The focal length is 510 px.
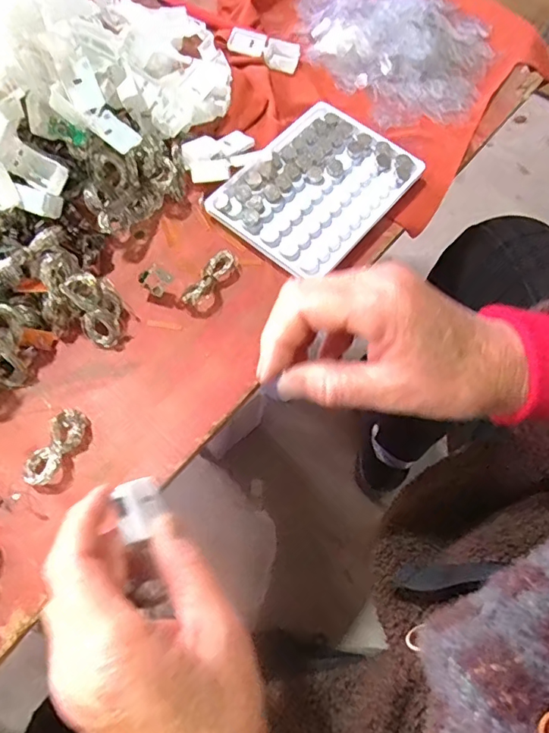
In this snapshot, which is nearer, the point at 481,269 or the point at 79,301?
the point at 79,301

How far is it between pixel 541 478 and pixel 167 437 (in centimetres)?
27.4

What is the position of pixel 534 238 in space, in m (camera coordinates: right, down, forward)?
(0.224, -0.110, 0.439)

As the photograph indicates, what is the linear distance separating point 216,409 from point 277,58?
0.965 feet

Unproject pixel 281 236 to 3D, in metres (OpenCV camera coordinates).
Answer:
(0.005, -0.085, 0.335)

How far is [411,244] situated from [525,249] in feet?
1.722

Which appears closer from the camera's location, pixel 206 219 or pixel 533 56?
pixel 206 219

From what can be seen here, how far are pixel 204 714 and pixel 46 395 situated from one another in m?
0.185

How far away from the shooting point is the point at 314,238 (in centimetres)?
33.6

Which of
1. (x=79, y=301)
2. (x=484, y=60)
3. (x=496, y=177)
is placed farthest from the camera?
(x=496, y=177)

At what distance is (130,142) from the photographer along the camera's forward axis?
1.037ft

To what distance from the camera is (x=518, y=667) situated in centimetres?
16.9

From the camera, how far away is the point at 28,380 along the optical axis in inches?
11.57

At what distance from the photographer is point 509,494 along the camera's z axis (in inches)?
14.82

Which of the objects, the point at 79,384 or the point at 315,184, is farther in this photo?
the point at 315,184

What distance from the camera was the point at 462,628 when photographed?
18.4cm

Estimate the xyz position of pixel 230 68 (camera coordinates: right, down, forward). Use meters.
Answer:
(-0.033, -0.227, 0.389)

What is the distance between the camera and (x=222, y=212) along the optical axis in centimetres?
33.5

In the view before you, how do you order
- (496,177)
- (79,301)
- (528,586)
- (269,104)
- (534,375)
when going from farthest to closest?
(496,177) > (269,104) > (79,301) > (534,375) > (528,586)

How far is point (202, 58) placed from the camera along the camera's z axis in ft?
1.277

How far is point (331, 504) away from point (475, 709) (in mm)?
662

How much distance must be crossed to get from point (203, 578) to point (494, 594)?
0.117 m

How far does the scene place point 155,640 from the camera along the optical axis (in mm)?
191
